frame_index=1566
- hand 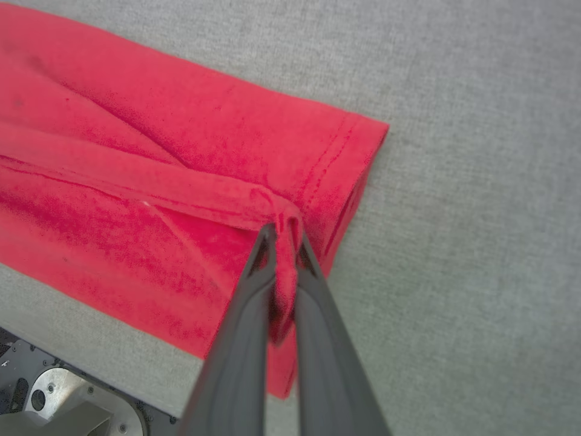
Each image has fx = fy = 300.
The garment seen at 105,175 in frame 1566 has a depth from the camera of 138mm.
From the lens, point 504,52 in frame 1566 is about 132mm away.
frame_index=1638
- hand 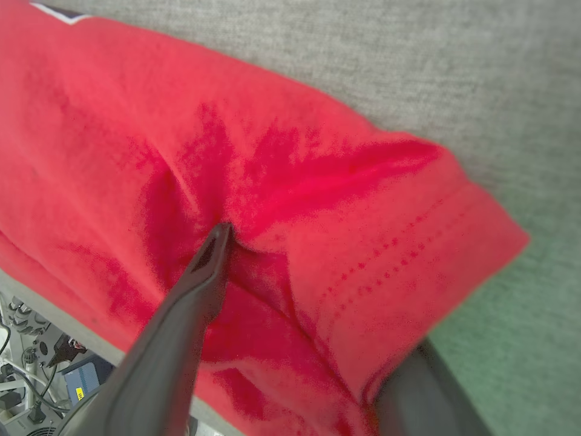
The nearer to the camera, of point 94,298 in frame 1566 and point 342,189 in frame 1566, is point 342,189 in frame 1566.
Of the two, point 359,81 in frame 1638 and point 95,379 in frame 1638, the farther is point 95,379 in frame 1638.
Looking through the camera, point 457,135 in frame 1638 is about 69mm away.
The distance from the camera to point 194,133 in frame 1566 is 143mm.
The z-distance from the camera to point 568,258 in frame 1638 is 66mm.
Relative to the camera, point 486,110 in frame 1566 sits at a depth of 130mm.
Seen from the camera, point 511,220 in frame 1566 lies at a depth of 127mm.
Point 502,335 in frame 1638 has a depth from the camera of 76mm.
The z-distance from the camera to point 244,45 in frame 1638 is 83mm.
